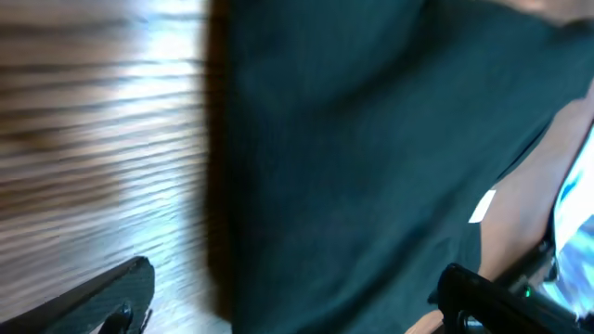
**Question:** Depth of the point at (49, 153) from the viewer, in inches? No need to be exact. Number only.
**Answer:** 4

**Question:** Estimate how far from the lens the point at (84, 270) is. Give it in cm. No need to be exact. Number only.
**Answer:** 11

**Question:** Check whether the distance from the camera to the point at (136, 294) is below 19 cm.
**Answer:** yes

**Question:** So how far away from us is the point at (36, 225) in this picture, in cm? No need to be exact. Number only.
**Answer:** 10

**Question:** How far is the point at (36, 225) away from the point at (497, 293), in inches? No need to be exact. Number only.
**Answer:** 5

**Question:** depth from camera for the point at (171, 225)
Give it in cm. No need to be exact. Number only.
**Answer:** 13

